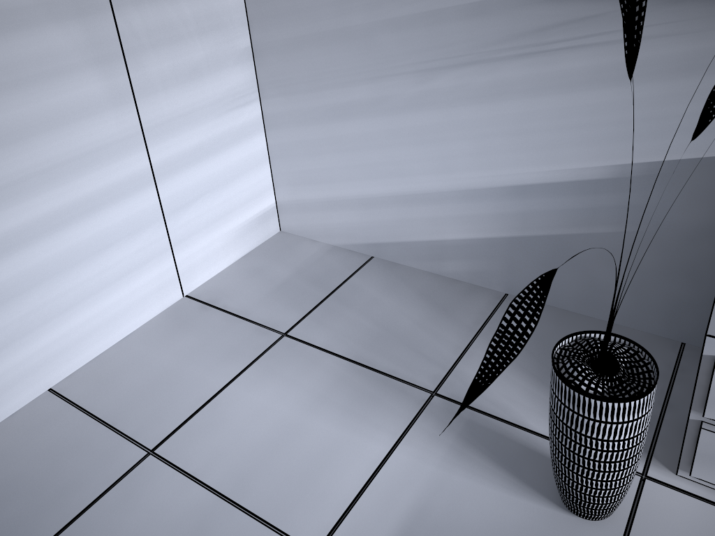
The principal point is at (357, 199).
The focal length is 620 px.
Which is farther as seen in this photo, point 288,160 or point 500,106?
point 288,160

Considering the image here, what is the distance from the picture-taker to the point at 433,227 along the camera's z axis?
240 cm

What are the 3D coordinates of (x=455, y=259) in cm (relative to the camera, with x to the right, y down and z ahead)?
(38, 24, 240)

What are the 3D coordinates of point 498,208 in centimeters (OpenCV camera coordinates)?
(50, 3, 220)

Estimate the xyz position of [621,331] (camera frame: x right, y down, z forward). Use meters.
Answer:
(0.90, 0.45, 2.08)

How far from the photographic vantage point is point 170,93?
2.25m

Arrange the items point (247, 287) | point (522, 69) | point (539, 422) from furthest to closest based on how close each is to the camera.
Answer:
point (247, 287) > point (522, 69) > point (539, 422)

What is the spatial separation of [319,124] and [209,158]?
46 cm

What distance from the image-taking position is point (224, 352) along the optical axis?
2.16 m

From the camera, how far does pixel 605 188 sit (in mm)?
1946

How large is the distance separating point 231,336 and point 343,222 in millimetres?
707

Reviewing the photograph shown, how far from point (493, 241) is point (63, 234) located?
1480 mm

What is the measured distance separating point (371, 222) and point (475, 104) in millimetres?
730

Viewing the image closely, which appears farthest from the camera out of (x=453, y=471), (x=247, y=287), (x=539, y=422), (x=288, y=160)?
(x=288, y=160)

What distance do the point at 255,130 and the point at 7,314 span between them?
119 cm

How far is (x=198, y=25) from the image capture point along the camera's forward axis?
230 centimetres

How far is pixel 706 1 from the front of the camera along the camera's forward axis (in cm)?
159

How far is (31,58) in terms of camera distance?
1.81m

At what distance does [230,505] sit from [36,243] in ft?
3.27

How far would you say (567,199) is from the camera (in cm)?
203

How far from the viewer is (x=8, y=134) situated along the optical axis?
5.89 ft

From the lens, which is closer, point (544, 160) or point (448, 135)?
point (544, 160)

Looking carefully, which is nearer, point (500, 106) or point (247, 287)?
point (500, 106)
